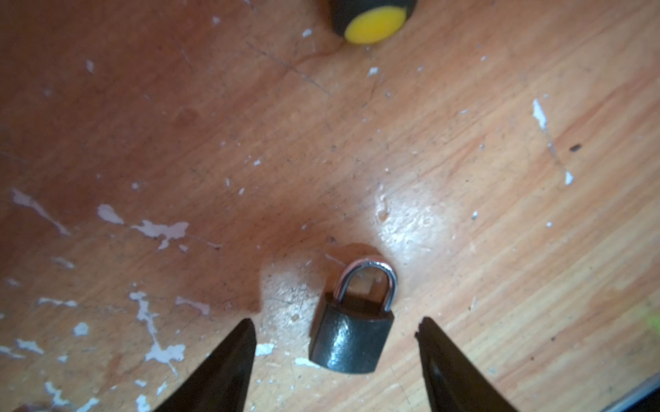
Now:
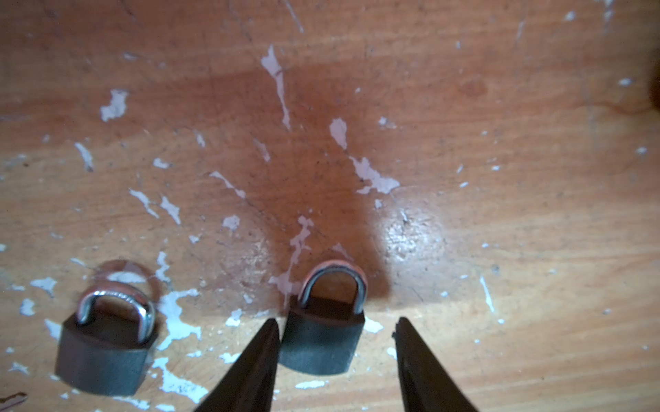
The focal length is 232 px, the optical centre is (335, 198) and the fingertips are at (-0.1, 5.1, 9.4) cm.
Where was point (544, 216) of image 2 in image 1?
[336, 172]
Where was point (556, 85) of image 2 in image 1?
[251, 72]
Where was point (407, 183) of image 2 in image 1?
[193, 218]
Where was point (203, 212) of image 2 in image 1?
[54, 334]
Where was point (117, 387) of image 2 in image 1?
out of view
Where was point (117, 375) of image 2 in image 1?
out of view
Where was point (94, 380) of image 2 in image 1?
out of view
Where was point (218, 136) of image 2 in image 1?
[22, 271]
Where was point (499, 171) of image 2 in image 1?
[263, 163]
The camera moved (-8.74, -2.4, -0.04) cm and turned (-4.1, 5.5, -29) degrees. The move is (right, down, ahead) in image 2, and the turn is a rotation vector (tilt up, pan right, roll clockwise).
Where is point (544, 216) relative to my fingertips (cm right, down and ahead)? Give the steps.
Same point in image 1: (336, 172)
Lens distortion: small
Without the rotation = (336, 172) rotated by (4.1, -5.5, 29) degrees = (331, 154)
Disparity in x = 331 − 544 = -213 px
Pixels from centre = 331 − 335 = -4 px
Depth = (focal length × move right − pixels from centre × move ahead) ÷ disparity = (232 × (-8.74) − (-4) × (-0.04)) ÷ (-213) = (-2027.68 − 0.16) ÷ (-213) = -2027.84 ÷ (-213) = 9.5 cm
Right of the camera = (x − centre x) × depth ÷ focal length = (544 − 335) × 9.5 ÷ 232 = 8.6 cm
Down from the camera = (y − centre y) × depth ÷ focal length = (216 − 198) × 9.5 ÷ 232 = 0.7 cm
From the fingertips = (right, down, depth) − fingertips = (8.6, 0.7, 9.5) − (-0.1, 5.1, 9.4) = (8.7, -4.4, 0.1) cm
Between the fingers? no
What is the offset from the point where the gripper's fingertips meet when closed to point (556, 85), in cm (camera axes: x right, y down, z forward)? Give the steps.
Same point in image 1: (251, 72)
Lens distortion: small
Without the rotation = (251, 72) rotated by (4.1, -5.5, 29) degrees = (304, 13)
Disparity in x = 304 − 556 = -252 px
Pixels from centre = 304 − 335 = -31 px
Depth = (focal length × move right − pixels from centre × move ahead) ÷ disparity = (232 × (-8.74) − (-31) × (-0.04)) ÷ (-252) = (-2027.68 − 1.24) ÷ (-252) = -2028.92 ÷ (-252) = 8.1 cm
Right of the camera ≈ 7.7 cm
Down from the camera ≈ -3.7 cm
From the fingertips = (right, down, depth) − fingertips = (7.7, -3.7, 8.1) − (-0.1, 5.1, 9.4) = (7.8, -8.8, -1.3) cm
Between the fingers? no
